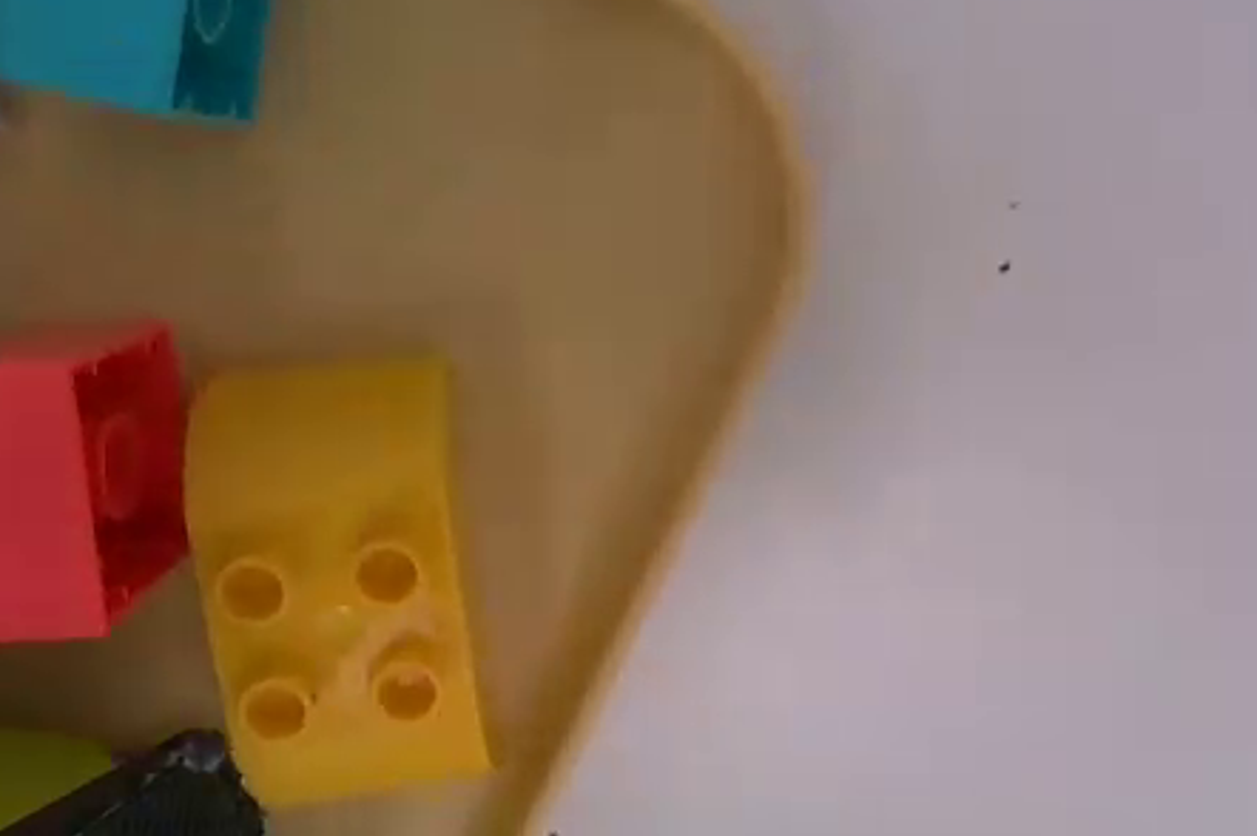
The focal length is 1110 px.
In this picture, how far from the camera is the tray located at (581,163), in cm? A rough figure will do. Somewhere near 15 centimetres.
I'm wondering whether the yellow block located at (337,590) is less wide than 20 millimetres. No
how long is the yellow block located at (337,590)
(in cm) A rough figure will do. 6 centimetres end to end.
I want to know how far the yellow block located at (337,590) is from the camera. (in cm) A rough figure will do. 14 centimetres or so.
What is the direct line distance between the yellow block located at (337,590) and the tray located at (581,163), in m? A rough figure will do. Roughly 0.07 metres.
